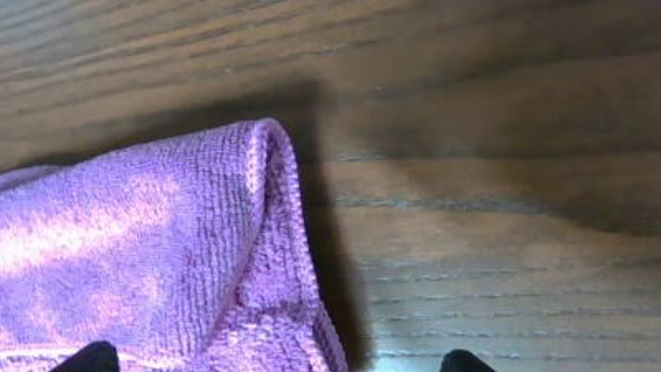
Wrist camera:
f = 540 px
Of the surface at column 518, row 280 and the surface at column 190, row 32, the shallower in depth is the surface at column 518, row 280.
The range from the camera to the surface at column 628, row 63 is 14.3 cm.
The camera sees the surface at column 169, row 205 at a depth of 16.0 cm.
